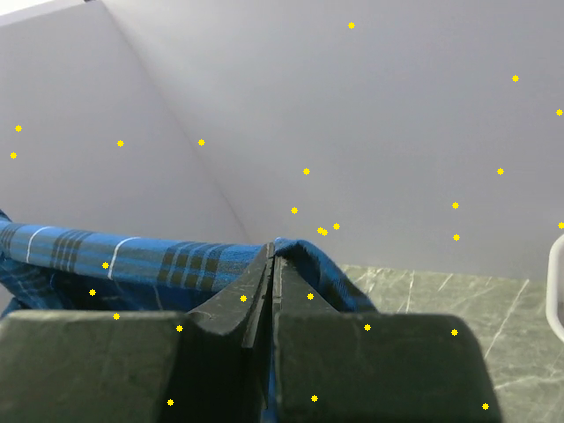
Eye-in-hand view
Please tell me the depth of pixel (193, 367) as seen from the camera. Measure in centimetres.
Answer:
3.8 centimetres
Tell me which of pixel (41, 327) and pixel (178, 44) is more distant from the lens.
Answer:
Pixel (178, 44)
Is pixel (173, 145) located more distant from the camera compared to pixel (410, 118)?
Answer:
Yes
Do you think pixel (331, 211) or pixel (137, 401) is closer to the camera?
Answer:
Pixel (137, 401)
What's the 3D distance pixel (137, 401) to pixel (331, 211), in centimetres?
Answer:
88.9 centimetres
